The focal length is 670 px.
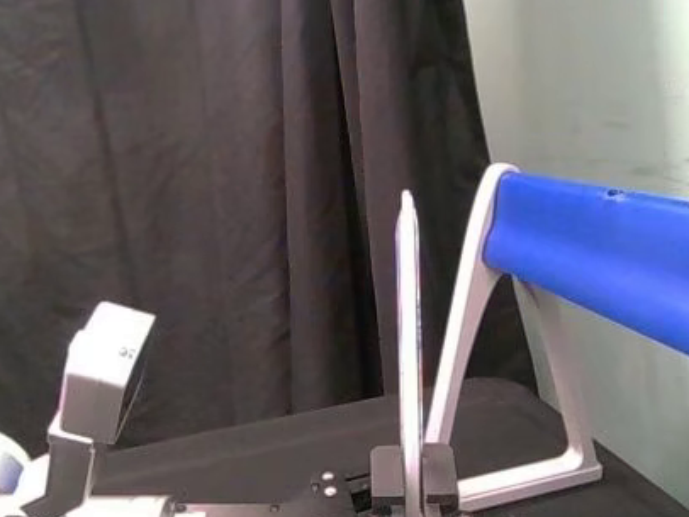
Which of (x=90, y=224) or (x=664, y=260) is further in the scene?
(x=90, y=224)

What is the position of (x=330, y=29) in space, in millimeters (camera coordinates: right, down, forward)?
(-21, -341, 979)

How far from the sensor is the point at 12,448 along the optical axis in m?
0.39

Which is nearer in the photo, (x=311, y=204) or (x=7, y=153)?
(x=311, y=204)

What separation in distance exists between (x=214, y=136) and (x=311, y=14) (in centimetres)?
29.0

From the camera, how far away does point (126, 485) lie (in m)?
0.64

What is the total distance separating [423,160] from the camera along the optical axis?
927mm

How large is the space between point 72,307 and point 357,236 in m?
0.57

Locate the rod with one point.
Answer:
(408, 316)

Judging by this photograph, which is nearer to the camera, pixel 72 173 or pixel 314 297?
pixel 314 297

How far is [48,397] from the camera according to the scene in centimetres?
128.5

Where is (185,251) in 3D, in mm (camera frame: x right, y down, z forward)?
(-281, -13, 1201)

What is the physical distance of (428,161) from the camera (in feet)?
3.08

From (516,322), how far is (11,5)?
1015 millimetres

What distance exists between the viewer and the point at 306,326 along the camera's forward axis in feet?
3.44

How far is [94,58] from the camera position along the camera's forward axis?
115.2 centimetres

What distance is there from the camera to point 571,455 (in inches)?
22.55

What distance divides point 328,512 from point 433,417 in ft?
0.58
